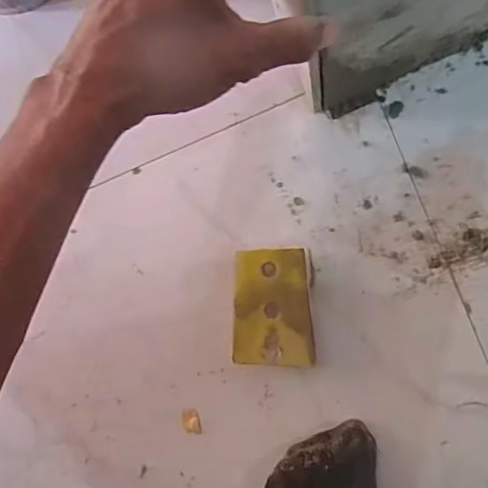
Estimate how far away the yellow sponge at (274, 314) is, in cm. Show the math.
Endpoints: (274, 248), (274, 365)
Real size ≈ 10.9 cm
Size in the image = 365 − 248 = 117 px
Focal length ≈ 510 px
Depth = focal length × real size ÷ size in the image = 510 × 10.9 ÷ 117 = 47.5 cm
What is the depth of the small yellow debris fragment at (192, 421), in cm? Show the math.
Endpoints: (191, 408), (191, 433)
Real size ≈ 2.5 cm
Size in the image = 433 − 408 = 25 px
Depth = focal length × real size ÷ size in the image = 510 × 2.5 ÷ 25 = 51.0 cm
